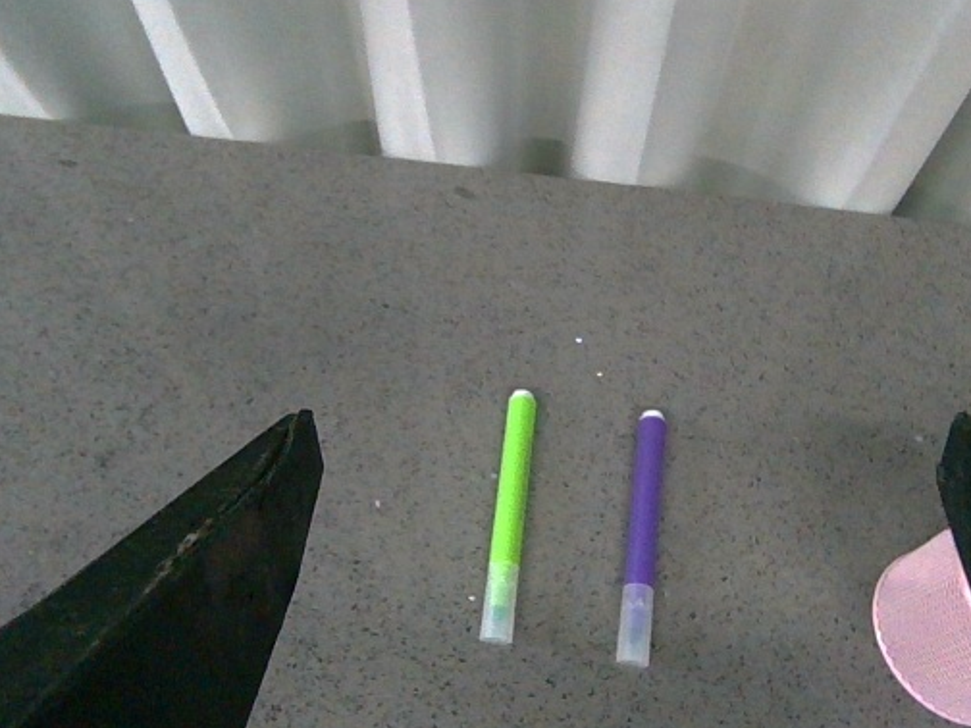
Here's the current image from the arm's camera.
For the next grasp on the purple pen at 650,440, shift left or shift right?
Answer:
Right.
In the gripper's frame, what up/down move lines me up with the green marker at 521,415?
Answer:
20.9 centimetres down.
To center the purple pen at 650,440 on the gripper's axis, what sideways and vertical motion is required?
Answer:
4.5 centimetres to the right and 21.8 centimetres down.
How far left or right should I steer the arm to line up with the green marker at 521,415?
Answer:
2.6 centimetres to the left.
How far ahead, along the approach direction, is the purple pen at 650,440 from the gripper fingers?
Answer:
~24.7 centimetres.
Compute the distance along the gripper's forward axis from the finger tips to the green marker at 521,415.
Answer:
~25.7 centimetres.
